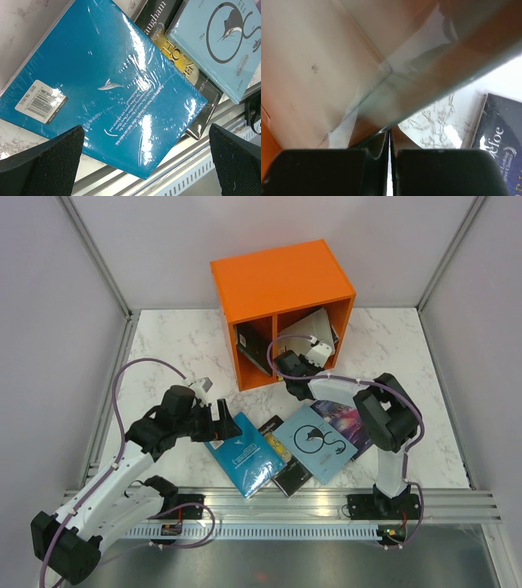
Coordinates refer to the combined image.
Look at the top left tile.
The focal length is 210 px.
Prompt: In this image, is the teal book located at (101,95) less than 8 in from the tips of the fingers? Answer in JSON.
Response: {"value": true}

